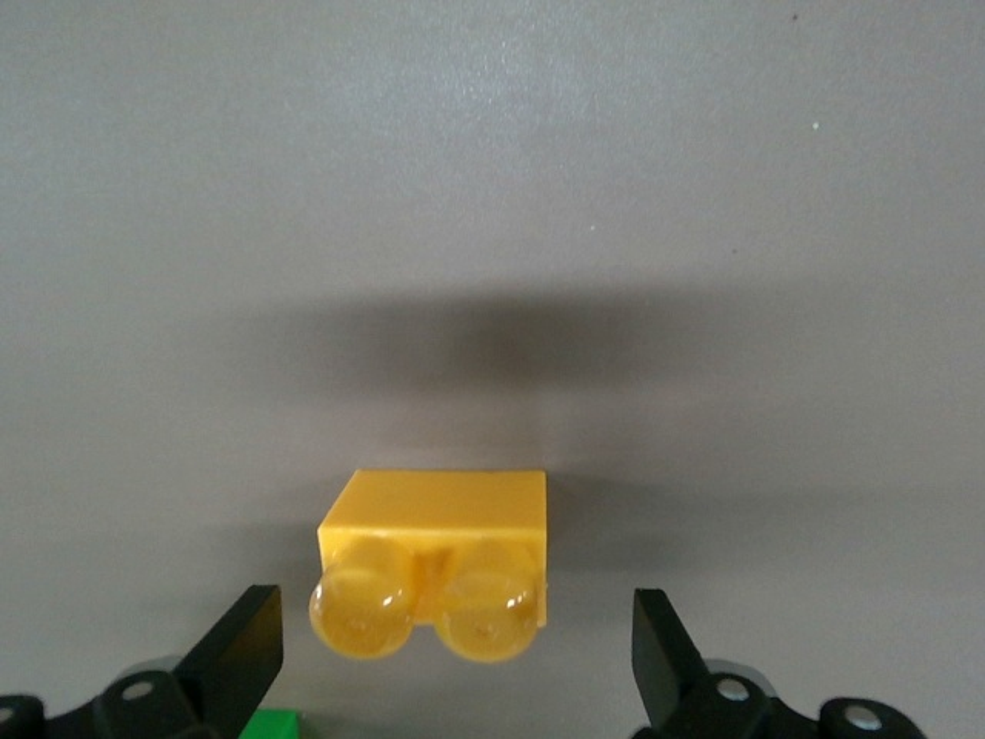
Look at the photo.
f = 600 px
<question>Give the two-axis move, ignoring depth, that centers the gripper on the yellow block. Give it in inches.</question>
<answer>Left 0.2 inches, then up 0.7 inches.</answer>
